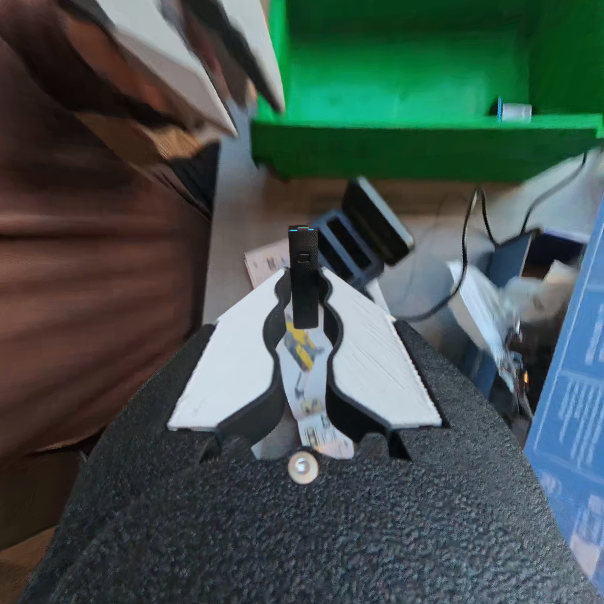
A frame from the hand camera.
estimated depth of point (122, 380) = 27 cm
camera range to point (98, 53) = 17 cm
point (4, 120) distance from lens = 18 cm
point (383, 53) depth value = 30 cm
